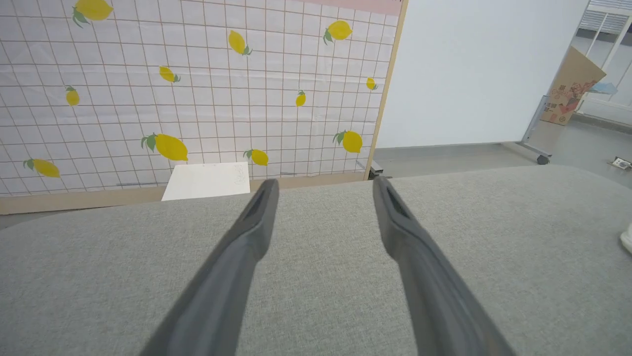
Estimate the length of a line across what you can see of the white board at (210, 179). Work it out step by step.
Actual size ≈ 20.8 cm
Edge pixels: (168, 183), (248, 176)
Size in the image = √((248 − 168)² + (183 − 176)²) = 80 px
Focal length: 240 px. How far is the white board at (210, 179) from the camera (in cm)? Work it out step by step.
Distance = focal length × actual size ÷ size in the image = 240 × 20.8 ÷ 80 = 62.4 cm
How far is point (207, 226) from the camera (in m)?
0.248
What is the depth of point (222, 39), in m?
0.580
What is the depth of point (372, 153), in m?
0.878
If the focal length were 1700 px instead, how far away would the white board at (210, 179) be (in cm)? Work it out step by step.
Distance = focal length × actual size ÷ size in the image = 1700 × 20.8 ÷ 80 = 442.0 cm
